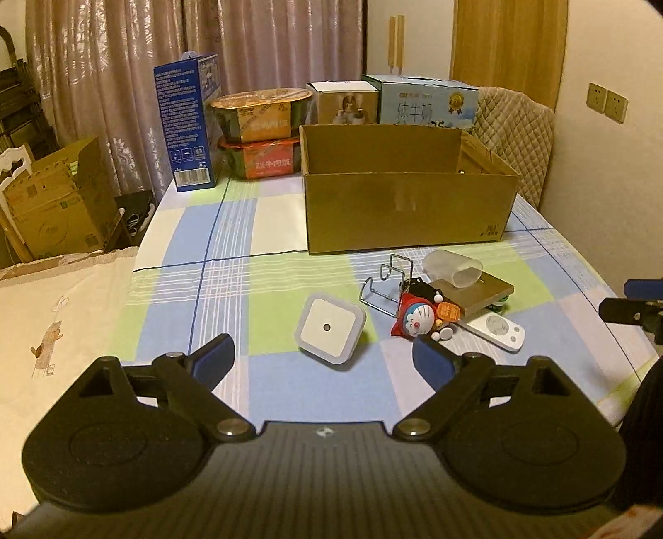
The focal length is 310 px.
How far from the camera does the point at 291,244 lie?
471mm

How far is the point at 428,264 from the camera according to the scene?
41.2 centimetres

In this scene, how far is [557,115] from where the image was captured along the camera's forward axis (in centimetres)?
79.2

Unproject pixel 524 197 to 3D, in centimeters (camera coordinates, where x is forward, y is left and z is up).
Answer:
(91.5, -71.3, 23.1)

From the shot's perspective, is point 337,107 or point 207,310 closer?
point 207,310

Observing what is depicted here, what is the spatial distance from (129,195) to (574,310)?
1.956 metres

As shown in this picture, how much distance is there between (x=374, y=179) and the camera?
0.377m

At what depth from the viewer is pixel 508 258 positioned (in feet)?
1.452

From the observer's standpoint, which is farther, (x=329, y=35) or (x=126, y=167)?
(x=126, y=167)

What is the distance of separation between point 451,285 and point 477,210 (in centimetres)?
13.8

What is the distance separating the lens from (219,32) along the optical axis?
42.92 inches

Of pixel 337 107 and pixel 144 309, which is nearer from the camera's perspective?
pixel 144 309

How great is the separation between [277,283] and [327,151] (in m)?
0.286

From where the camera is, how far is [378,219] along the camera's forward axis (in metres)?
0.421

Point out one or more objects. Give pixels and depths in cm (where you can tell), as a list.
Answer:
- wire rack [388, 284]
- open cardboard box [406, 216]: 42.1 cm
- white remote [495, 330]: 32.2 cm
- Doraemon toy [419, 317]: 31.4 cm
- white square night light [330, 328]: 30.6 cm
- flat brown slab [483, 292]: 34.2 cm

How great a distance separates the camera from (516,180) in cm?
39.3

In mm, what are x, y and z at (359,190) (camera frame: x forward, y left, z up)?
(386, -46, 93)

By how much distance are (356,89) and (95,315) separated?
86.6cm
